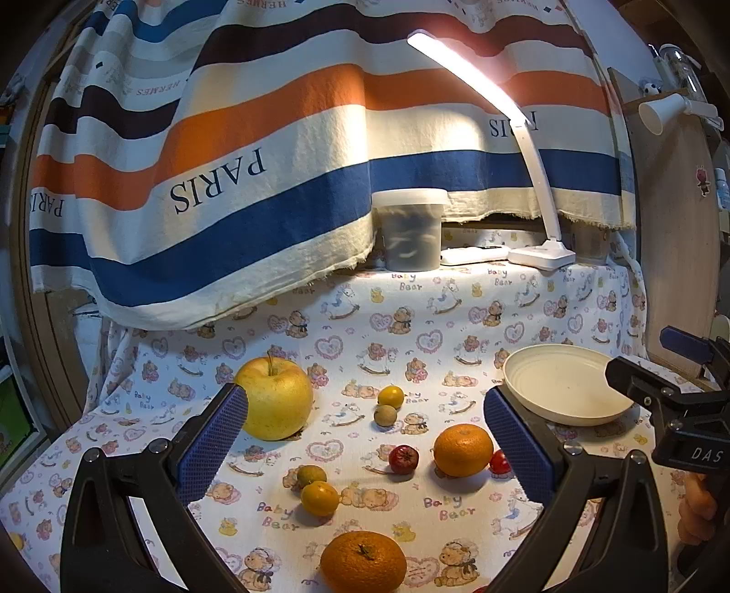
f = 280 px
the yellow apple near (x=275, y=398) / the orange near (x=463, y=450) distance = 168 mm.
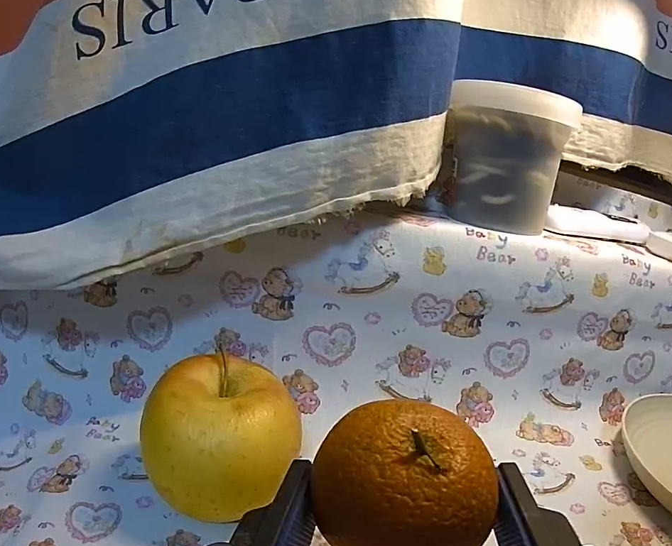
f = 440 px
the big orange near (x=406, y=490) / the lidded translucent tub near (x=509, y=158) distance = 258 mm.
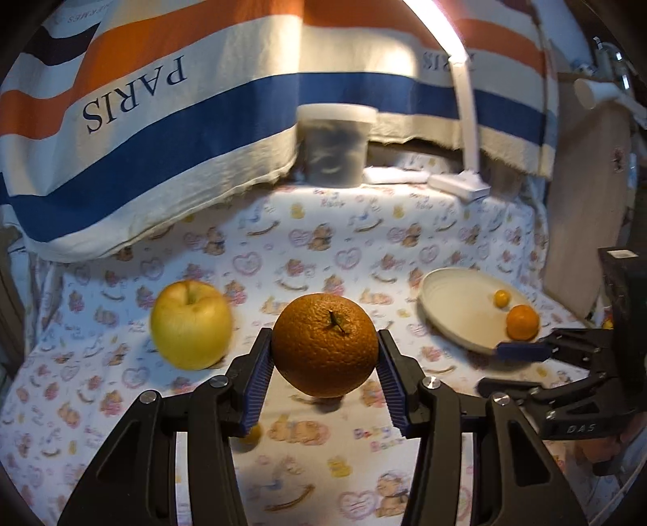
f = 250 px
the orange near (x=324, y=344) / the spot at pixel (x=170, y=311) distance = 166 mm.
